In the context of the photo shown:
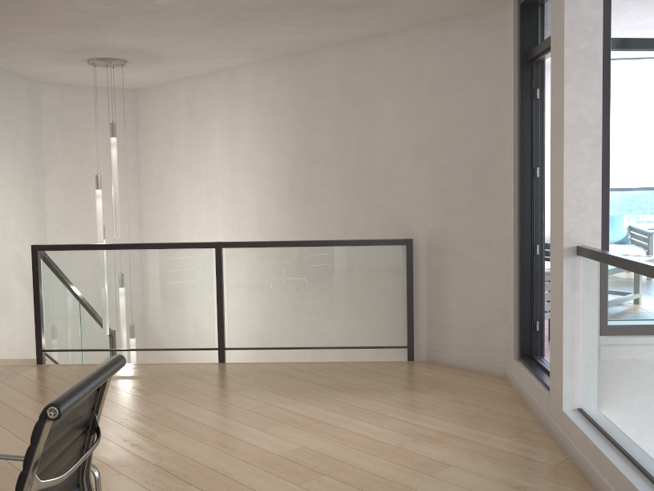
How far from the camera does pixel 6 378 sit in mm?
5529

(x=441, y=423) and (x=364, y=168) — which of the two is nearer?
(x=441, y=423)

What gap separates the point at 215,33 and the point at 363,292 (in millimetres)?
2433

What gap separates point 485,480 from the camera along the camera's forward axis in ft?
11.5

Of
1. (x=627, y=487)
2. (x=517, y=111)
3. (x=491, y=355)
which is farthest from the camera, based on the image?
(x=491, y=355)

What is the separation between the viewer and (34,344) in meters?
7.98

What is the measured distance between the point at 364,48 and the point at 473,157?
148cm

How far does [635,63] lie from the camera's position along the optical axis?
3911 mm

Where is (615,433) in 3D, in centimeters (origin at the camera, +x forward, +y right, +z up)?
(340, 136, -89)

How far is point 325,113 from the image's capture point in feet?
21.4

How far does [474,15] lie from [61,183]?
5385mm

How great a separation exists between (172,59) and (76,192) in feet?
8.38

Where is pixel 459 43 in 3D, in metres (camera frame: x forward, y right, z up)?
(5.40, 1.01, 1.53)

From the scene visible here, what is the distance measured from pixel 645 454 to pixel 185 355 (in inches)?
249

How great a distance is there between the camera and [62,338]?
5.94 metres

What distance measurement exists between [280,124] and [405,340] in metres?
2.49

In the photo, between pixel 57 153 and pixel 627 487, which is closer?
pixel 627 487

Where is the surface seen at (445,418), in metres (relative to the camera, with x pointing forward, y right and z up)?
(4.42, 0.73, -1.07)

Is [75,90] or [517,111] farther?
[75,90]

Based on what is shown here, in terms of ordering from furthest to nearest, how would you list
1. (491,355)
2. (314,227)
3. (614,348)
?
1. (314,227)
2. (491,355)
3. (614,348)

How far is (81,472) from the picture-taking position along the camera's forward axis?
78.7 inches

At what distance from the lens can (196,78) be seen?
26.3 feet

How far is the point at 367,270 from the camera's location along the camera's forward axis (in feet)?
19.1
